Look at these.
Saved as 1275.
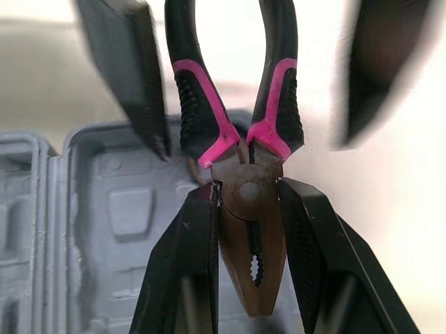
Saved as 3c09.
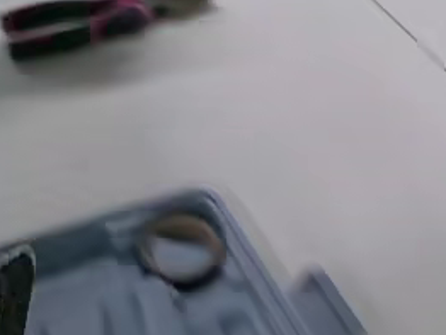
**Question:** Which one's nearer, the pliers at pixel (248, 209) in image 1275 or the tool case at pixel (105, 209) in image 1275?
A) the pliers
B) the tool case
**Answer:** A)

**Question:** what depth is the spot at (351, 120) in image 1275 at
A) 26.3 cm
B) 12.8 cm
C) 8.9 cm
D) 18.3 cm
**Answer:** C)

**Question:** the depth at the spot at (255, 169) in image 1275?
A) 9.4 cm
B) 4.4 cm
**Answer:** A)

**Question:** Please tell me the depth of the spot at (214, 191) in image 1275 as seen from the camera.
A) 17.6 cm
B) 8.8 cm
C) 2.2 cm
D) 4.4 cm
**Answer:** B)

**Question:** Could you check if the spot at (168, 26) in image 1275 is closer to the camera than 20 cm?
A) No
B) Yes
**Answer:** B)

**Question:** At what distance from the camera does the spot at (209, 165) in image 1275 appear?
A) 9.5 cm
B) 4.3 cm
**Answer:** A)

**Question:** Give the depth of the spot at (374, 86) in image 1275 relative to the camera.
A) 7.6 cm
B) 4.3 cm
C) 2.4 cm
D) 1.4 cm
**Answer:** A)

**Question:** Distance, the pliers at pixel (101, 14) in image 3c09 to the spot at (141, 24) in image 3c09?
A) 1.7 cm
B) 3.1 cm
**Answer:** B)

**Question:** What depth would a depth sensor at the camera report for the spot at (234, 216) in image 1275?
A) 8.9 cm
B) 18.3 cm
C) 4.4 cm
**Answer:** A)

